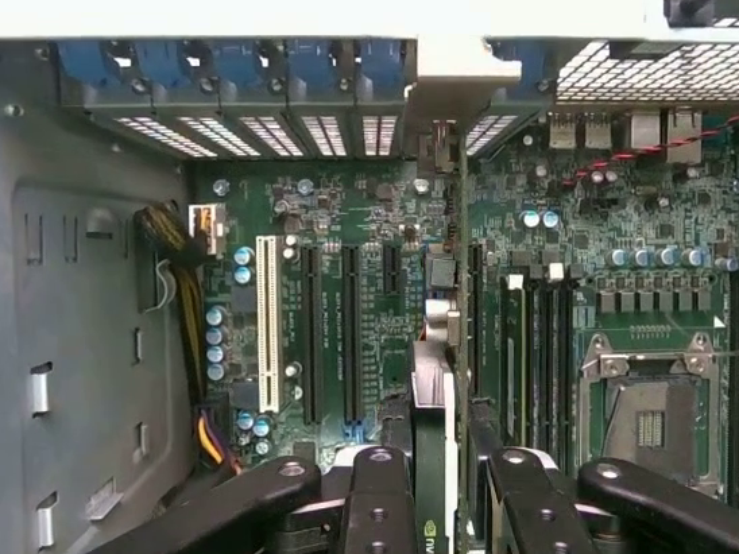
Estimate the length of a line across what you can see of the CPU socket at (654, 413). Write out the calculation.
Physical span ≈ 7.7 cm
Opposite edges: (579, 413), (719, 413)
Apparent span = 719 − 579 = 140 px
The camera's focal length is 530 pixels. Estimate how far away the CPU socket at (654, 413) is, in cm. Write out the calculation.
Depth = focal length × physical span / apparent span = 530 × 7.7 / 140 = 29.1 cm
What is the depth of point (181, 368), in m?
0.26
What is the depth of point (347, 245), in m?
0.26
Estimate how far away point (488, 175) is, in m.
0.27
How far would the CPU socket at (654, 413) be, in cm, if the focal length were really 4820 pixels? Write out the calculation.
Depth = focal length × physical span / apparent span = 4820 × 7.7 / 140 = 265.1 cm
